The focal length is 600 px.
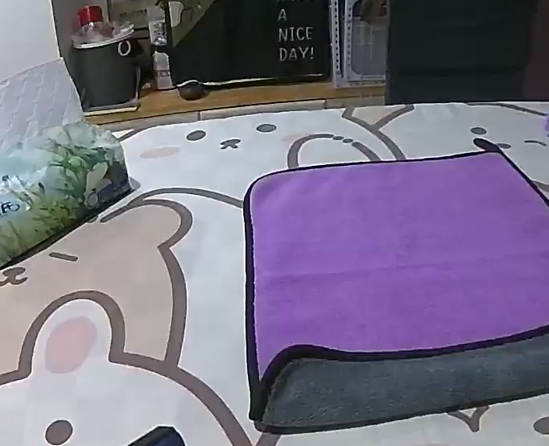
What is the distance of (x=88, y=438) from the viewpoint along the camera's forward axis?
360 mm

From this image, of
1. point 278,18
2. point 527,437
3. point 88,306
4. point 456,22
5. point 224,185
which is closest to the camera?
point 527,437

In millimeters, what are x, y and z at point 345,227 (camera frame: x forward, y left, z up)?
(529, -63, -4)

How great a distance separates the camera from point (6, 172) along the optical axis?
52.9cm

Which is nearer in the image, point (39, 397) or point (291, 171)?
point (39, 397)

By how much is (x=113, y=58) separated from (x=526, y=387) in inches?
84.76

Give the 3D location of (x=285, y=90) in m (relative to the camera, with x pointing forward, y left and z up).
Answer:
(2.279, -0.032, 0.508)

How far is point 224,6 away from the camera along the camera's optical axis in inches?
84.95

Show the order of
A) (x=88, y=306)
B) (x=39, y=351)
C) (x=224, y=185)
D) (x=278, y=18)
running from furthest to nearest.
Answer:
(x=278, y=18) → (x=224, y=185) → (x=88, y=306) → (x=39, y=351)

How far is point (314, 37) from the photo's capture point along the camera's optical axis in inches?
87.53

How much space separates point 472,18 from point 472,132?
73.0 cm

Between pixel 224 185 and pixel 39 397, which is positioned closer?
pixel 39 397

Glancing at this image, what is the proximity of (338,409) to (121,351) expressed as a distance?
0.171 metres

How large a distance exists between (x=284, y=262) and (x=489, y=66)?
1089 mm

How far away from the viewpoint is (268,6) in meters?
2.157

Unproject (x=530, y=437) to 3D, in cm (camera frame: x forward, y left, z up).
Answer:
(32.5, -15.4, -13.0)

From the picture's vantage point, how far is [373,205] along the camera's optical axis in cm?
55.9

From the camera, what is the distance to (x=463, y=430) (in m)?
0.337

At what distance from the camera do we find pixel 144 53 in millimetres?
2319

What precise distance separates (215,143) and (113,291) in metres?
0.280

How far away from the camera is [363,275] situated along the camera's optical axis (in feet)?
1.538

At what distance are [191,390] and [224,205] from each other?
9.38 inches

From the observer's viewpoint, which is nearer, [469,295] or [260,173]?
[469,295]
